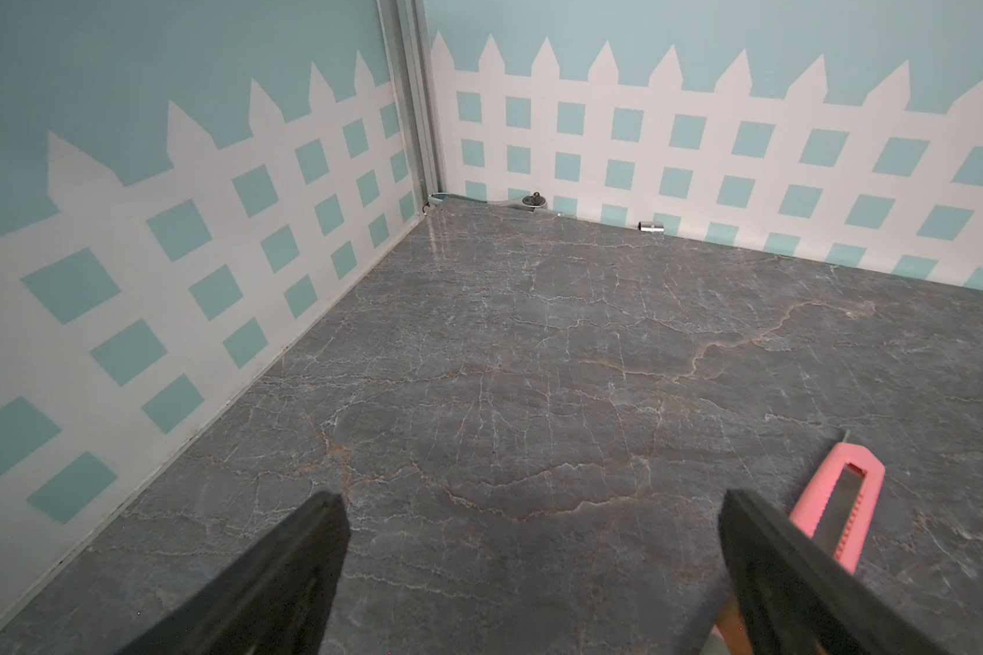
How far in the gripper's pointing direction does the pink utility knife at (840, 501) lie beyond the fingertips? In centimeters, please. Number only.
7.3
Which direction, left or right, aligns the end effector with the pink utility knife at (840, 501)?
right
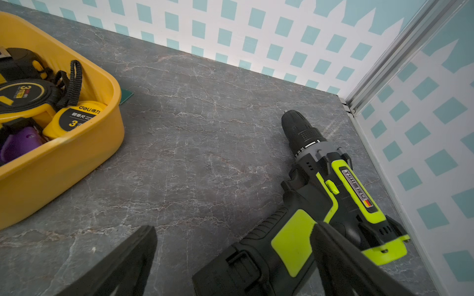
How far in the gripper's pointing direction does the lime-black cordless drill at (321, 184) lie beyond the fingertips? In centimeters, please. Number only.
7.8
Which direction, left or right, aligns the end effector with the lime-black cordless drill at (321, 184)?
right
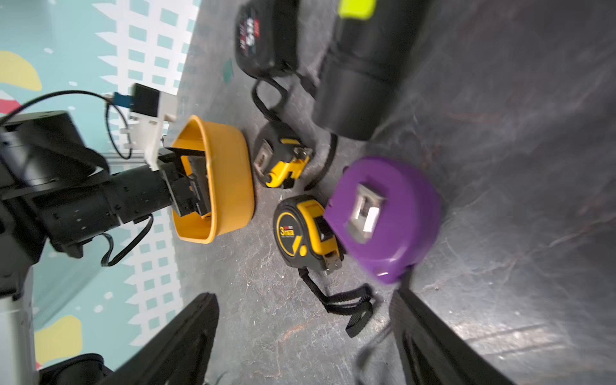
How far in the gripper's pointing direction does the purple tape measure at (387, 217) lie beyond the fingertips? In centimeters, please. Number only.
3.4
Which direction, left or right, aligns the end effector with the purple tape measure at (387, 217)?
right
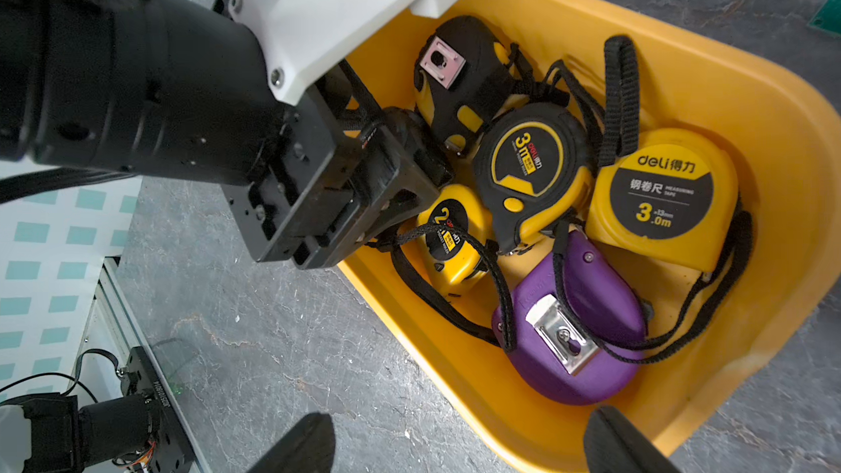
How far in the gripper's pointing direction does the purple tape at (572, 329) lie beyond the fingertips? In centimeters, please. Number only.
6.4
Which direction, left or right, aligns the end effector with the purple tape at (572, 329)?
right
